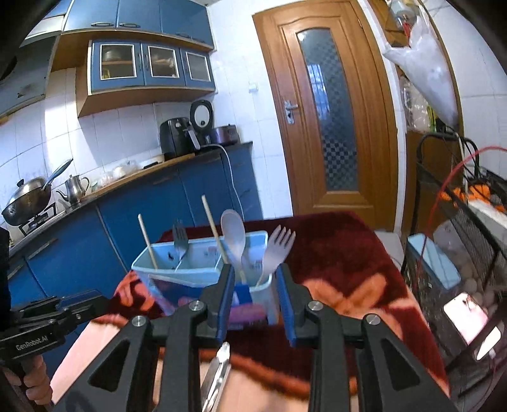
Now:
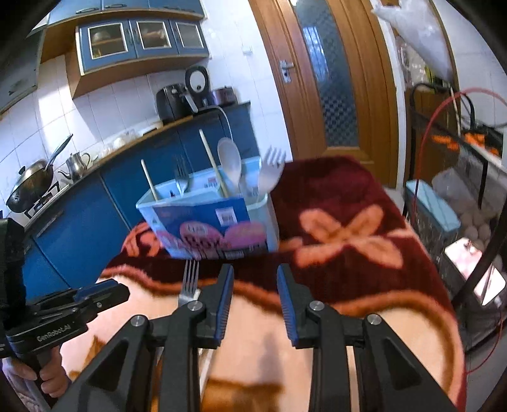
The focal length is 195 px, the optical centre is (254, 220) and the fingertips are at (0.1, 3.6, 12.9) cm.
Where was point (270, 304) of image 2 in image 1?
[270, 381]
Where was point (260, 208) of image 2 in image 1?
[263, 290]
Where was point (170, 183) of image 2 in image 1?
[168, 244]
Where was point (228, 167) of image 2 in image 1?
[231, 240]
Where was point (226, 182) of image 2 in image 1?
[227, 254]
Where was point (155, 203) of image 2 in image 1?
[153, 271]
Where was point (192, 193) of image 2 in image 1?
[192, 270]
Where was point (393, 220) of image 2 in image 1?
[395, 290]
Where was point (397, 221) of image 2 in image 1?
[399, 290]
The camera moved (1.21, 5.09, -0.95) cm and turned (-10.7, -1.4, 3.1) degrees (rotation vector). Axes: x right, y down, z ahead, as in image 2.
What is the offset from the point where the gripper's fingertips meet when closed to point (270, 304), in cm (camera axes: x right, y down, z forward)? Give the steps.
In image 1: (270, 381)
Lens distortion: too large to triangulate
Estimated depth ≈ 19.6 cm
Right of the camera ≈ 1.8 cm
Down from the camera ≈ 9.0 cm
Offset = (right, down, depth) − fingertips = (1.8, 9.0, 19.6) − (0.1, 3.6, 12.9) = (1.7, 5.4, 6.7) cm
Between the fingers? no
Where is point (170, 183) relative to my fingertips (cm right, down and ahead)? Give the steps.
In image 1: (168, 244)
Lens distortion: too large to triangulate
Estimated depth ≈ 28.7 cm
Right of the camera ≈ -13.4 cm
Down from the camera ≈ -5.8 cm
Offset = (right, down, depth) − fingertips = (-13.4, -5.8, 28.7) − (0.1, 3.6, 12.9) = (-13.5, -9.4, 15.8) cm
Between the fingers? no
